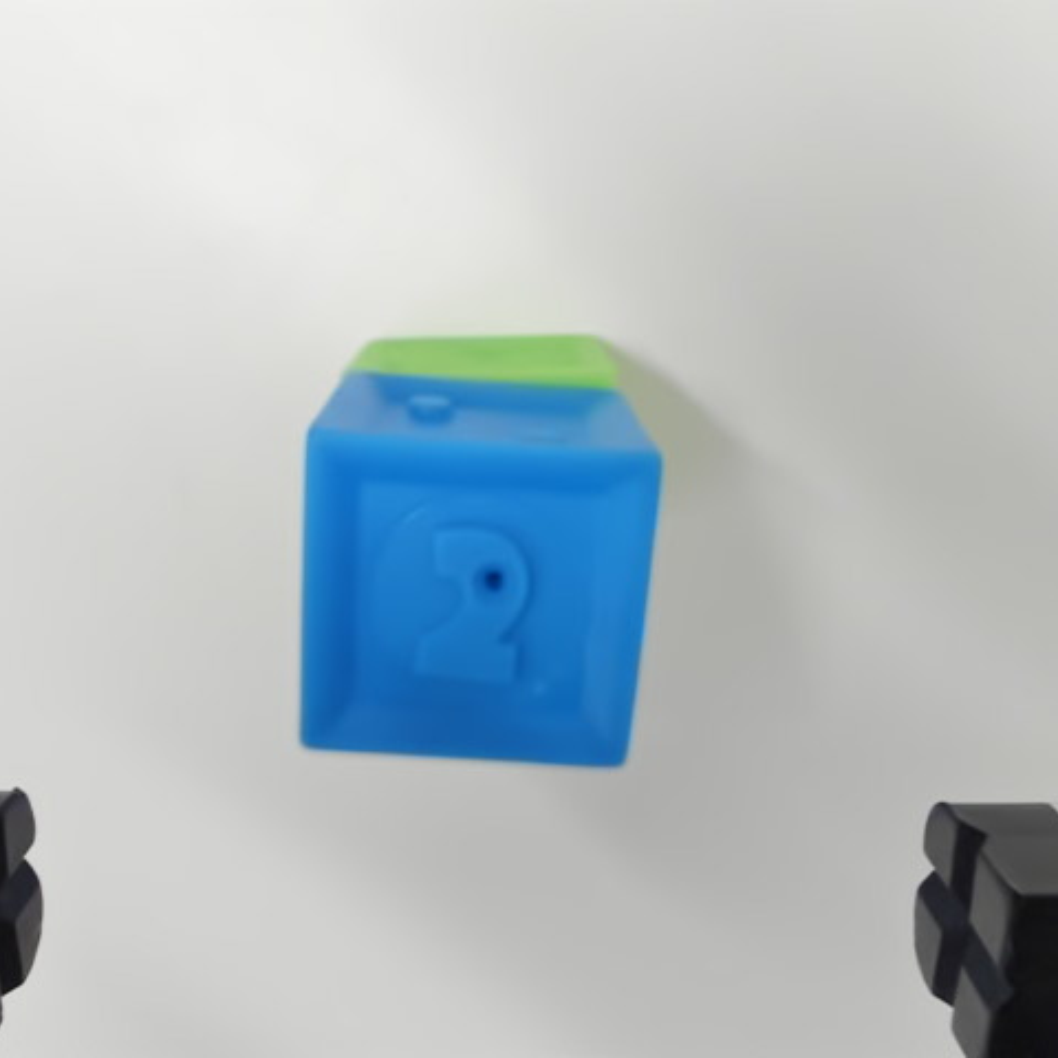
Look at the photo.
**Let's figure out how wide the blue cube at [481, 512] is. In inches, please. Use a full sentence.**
The real-world width of the blue cube at [481, 512] is close to 2.1 in.

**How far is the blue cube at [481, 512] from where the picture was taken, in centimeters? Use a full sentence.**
From the viewpoint of this photo, the blue cube at [481, 512] is 17.1 cm away.

